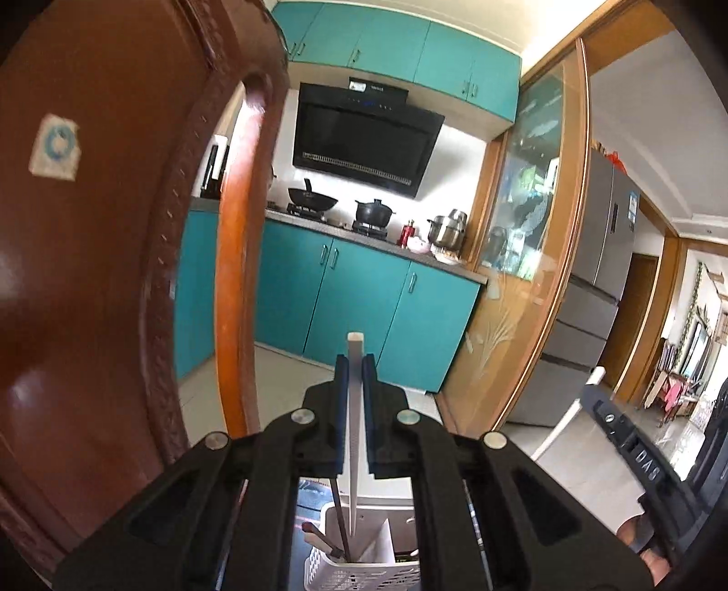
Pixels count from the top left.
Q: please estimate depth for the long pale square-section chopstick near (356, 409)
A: 0.1m
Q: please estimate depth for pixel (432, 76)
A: 1.2m
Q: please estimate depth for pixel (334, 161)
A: 1.6m
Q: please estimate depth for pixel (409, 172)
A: 1.6m
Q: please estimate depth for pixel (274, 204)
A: 1.7m
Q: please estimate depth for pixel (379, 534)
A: 0.2m
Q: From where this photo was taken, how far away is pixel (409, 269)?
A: 1.4m
